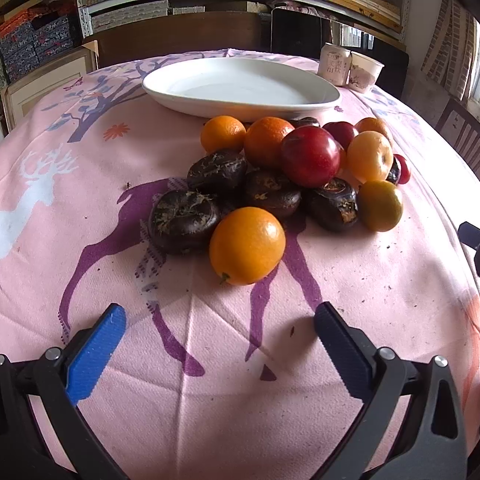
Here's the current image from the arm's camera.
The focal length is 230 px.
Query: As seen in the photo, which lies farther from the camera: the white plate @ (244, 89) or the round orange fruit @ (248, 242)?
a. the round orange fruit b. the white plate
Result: b. the white plate
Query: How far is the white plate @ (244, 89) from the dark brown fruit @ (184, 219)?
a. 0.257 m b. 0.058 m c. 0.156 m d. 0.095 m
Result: a. 0.257 m
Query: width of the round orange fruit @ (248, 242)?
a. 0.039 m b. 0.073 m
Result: a. 0.039 m
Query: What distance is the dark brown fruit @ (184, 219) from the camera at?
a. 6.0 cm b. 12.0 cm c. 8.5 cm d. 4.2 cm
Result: b. 12.0 cm
